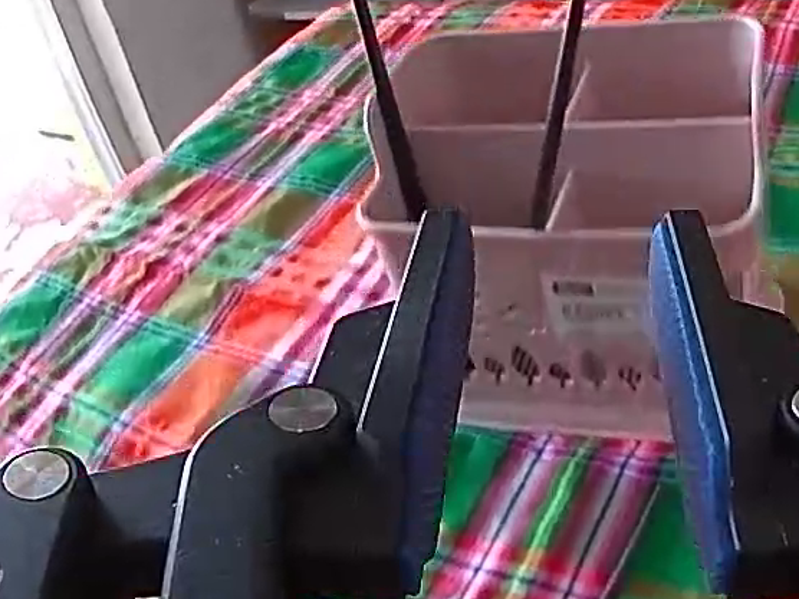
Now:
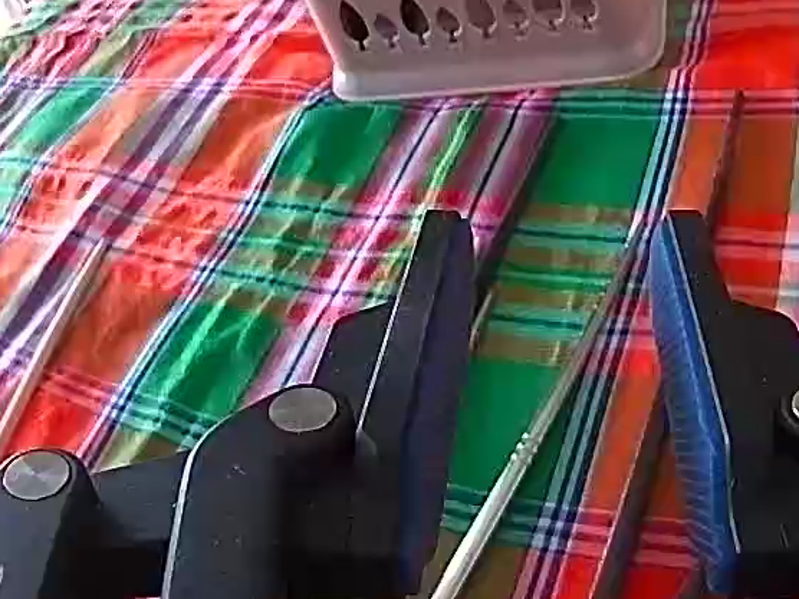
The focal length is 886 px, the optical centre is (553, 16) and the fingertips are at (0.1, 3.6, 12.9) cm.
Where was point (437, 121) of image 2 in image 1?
[540, 465]
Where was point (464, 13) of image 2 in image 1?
[578, 370]
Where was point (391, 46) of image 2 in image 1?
[498, 383]
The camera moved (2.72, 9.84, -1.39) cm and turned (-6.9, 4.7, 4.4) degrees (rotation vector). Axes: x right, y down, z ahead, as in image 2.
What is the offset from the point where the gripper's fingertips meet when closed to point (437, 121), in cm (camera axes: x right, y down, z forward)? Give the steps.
Match in image 1: (540, 465)
Lens distortion: too large to triangulate
Estimated depth ≈ 35.4 cm
Right of the camera = (x - centre x) * depth / focal length = (437 - 553) * 35.4 / 886 = -4.6 cm
Down from the camera = (y - centre y) * depth / focal length = (121 - 16) * 35.4 / 886 = 4.2 cm
From the fingertips = (right, down, depth) - fingertips = (-4.6, 4.2, 35.4) - (0.1, 3.6, 12.9) = (-4.7, 0.6, 22.5) cm
Between the fingers? no
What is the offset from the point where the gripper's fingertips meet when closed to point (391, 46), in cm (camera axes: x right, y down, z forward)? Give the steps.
Match in image 1: (498, 383)
Lens distortion: too large to triangulate
Estimated depth ≈ 36.9 cm
Right of the camera = (x - centre x) * depth / focal length = (391 - 553) * 36.9 / 886 = -6.7 cm
Down from the camera = (y - centre y) * depth / focal length = (46 - 16) * 36.9 / 886 = 1.2 cm
From the fingertips = (right, down, depth) - fingertips = (-6.7, 1.2, 36.9) - (0.1, 3.6, 12.9) = (-6.8, -2.4, 24.0) cm
Between the fingers? no
